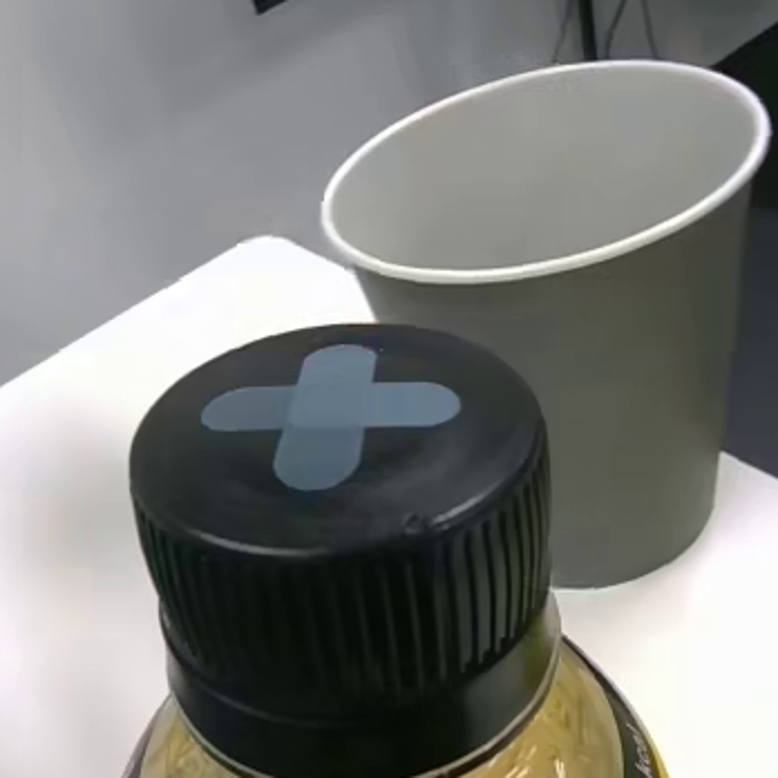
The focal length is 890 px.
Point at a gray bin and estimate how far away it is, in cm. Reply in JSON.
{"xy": [573, 293], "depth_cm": 35.1}
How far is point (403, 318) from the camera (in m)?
0.398
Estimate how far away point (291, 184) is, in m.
1.908
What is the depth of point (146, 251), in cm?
177.8
